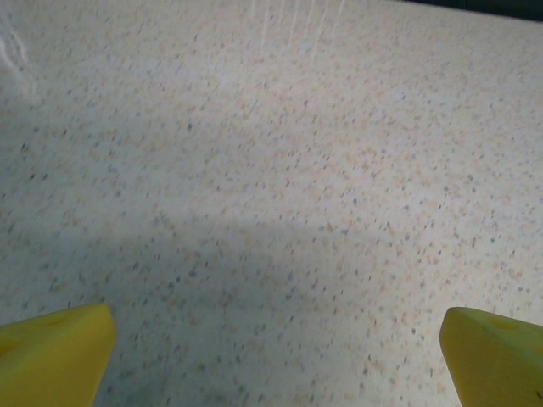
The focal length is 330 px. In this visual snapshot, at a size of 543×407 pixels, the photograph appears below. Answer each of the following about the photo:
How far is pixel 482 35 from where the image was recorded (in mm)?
373

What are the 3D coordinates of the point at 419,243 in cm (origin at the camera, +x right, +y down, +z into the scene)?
(9.3, 2.6, 20.7)

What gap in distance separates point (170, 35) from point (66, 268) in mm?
221

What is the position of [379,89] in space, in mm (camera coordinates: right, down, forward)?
(95, -100, 289)

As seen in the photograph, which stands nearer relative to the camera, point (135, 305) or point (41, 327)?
point (41, 327)

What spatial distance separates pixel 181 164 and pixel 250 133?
56mm

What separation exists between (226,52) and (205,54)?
0.018 metres

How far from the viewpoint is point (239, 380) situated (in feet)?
0.501

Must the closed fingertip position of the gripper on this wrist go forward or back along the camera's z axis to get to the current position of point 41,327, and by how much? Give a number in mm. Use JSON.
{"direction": "back", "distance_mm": 18}

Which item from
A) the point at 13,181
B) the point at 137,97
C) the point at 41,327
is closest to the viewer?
the point at 41,327

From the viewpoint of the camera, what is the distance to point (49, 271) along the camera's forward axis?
168mm

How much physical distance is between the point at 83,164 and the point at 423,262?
219mm

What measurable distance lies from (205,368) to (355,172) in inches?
6.12

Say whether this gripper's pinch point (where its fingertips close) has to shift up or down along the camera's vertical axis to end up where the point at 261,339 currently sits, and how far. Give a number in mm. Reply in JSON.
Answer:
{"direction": "down", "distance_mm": 34}

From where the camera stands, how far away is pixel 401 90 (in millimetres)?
293

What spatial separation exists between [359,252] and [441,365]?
0.233 feet

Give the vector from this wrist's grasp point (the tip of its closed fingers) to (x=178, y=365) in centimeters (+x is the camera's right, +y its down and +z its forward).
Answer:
(-4.4, 4.2, 5.9)

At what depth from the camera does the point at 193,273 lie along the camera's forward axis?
0.177 m

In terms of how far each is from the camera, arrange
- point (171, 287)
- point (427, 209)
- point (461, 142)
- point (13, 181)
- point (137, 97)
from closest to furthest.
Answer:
point (171, 287)
point (13, 181)
point (427, 209)
point (137, 97)
point (461, 142)

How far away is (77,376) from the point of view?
7.8 cm

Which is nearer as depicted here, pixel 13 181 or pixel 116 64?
pixel 13 181

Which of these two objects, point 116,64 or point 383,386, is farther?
point 116,64

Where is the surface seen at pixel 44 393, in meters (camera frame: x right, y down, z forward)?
(-0.047, 0.040, 0.068)

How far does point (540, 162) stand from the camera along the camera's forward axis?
0.266m

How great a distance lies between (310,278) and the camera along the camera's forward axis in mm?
185

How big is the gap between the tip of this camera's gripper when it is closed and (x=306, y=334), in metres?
0.084

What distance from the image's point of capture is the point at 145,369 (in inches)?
5.90
